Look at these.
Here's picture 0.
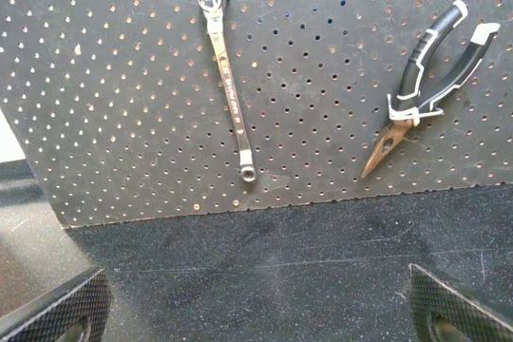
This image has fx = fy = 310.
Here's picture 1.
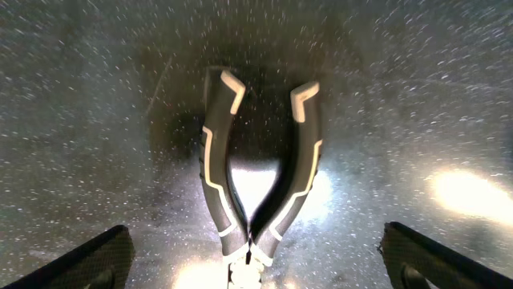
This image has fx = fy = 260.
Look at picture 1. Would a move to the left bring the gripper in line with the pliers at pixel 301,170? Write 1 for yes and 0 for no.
0
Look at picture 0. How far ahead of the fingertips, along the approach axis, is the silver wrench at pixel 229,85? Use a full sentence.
Along the tool axis, the silver wrench at pixel 229,85 sits beyond the tool tip by 24.3 cm.
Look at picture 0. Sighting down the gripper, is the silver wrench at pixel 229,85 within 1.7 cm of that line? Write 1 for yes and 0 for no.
0
